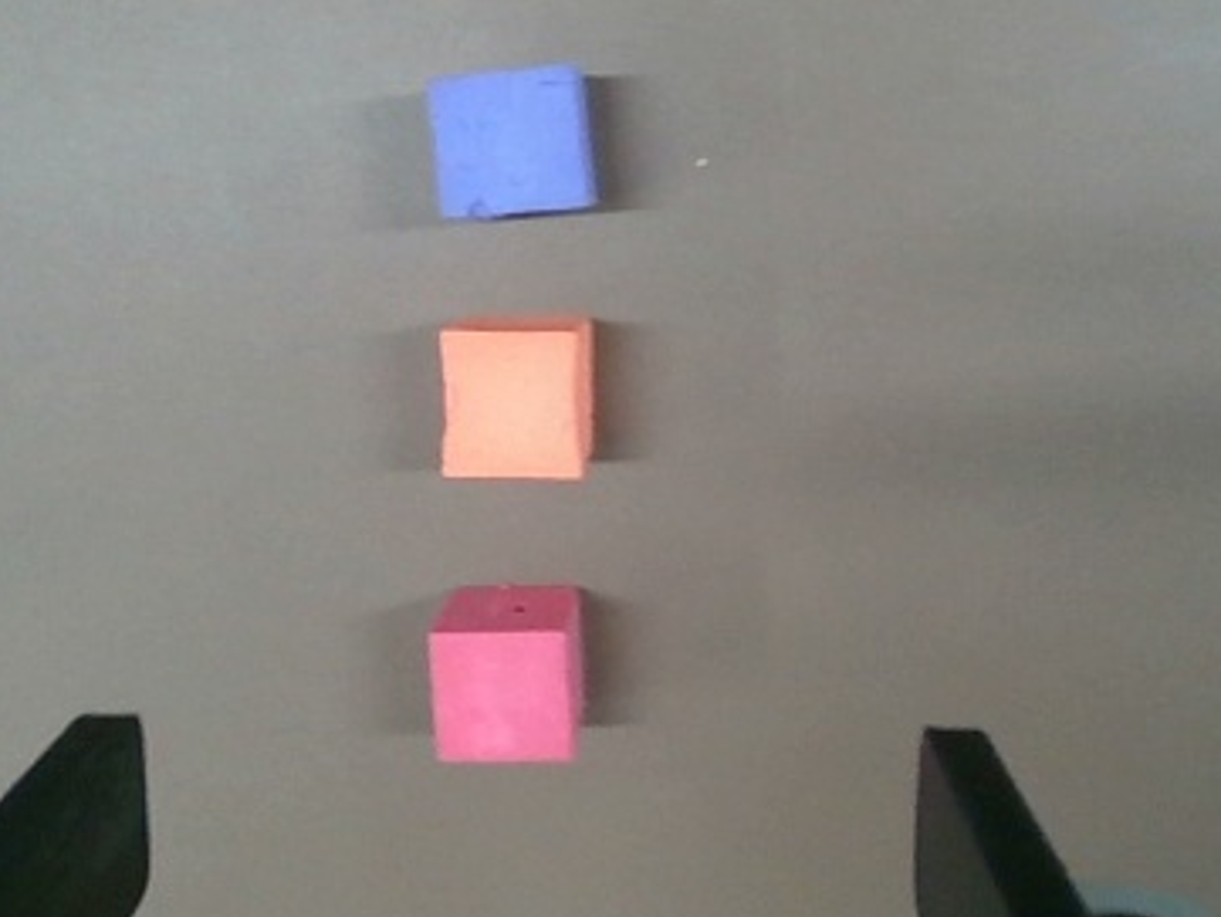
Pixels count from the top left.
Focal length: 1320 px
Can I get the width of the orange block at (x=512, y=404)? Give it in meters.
0.063 m
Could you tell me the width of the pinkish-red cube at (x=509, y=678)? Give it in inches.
2.6 in
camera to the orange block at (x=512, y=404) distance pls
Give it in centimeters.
55.0 cm
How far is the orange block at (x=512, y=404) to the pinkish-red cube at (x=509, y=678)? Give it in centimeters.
12.1 cm
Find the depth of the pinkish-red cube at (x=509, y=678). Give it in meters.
0.566 m
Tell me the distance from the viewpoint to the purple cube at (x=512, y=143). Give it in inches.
21.2 in
